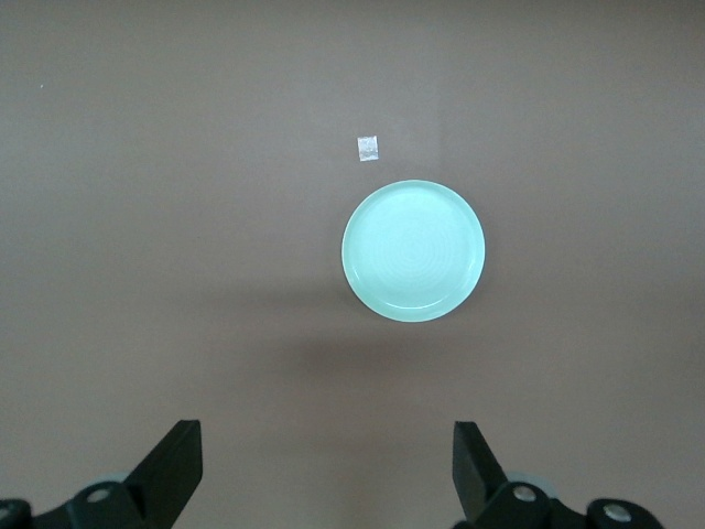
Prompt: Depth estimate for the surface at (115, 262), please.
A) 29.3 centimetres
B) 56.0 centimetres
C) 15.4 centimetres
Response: B) 56.0 centimetres

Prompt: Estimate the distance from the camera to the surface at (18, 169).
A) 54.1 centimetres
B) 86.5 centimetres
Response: A) 54.1 centimetres

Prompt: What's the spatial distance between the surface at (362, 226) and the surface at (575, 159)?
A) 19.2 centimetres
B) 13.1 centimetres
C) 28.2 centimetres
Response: C) 28.2 centimetres

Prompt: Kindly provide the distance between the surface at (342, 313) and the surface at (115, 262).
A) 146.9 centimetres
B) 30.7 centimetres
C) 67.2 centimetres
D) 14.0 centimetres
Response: B) 30.7 centimetres

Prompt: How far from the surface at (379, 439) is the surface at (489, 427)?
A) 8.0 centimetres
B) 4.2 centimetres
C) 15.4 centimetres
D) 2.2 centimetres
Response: C) 15.4 centimetres

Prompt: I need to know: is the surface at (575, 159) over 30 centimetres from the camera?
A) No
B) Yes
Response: B) Yes

